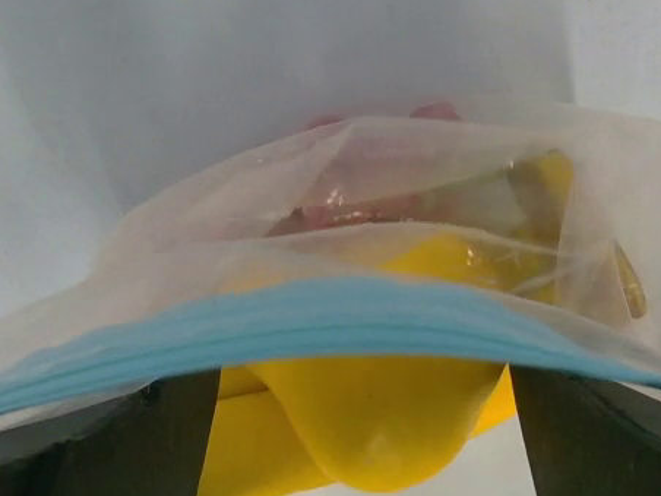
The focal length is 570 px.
From where the picture was taken, the surface at x=201, y=445 is about 13 cm away.
Of the surface at x=315, y=365 and the surface at x=585, y=464, the one sitting further away is the surface at x=315, y=365.
In this image, the depth of the surface at x=59, y=101 is roughly 23 cm.
How much farther the surface at x=334, y=495 is than the surface at x=242, y=444 from the camera: 13 cm.
From where the picture was taken, the surface at x=360, y=40 is about 20 cm away.
The estimated distance from the surface at x=585, y=464 to the surface at x=315, y=365 is 7 cm.
